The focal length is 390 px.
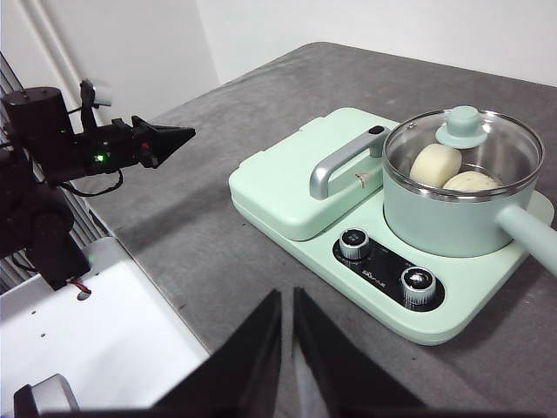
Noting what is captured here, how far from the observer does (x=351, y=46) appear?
3.531 feet

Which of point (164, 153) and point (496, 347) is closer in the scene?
point (496, 347)

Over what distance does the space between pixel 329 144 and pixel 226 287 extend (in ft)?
0.823

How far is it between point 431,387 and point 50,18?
148.8 centimetres

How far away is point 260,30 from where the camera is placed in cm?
133.1

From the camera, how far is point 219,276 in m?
0.537

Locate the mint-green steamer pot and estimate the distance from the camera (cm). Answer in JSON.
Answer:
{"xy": [453, 210], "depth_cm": 38.3}

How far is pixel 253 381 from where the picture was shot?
0.074 meters

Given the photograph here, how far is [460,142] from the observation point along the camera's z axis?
394 mm

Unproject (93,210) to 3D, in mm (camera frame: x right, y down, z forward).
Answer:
(-344, 5, 707)

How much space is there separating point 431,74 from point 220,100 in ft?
1.607

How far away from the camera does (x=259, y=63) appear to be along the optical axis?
4.712ft

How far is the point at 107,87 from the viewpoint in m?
0.495

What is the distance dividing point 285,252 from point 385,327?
17.3 cm

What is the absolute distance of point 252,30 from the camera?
136.5 cm

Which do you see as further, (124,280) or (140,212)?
(140,212)

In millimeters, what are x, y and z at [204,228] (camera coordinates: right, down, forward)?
(-127, 33, 617)

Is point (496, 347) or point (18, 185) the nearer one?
point (496, 347)
